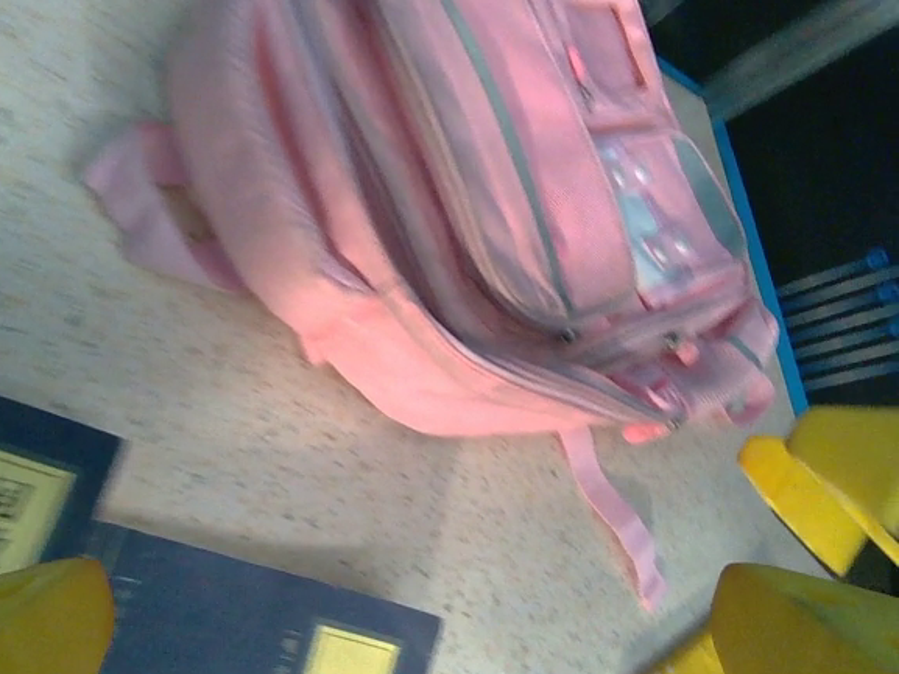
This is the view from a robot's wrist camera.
### Determine if the bag located at (460, 190) sits right or left of the strap located at (599, 491) in the picture.
left

### what vertical direction in the picture gets the gripper closer to the bag located at (460, 190), down or up?
up

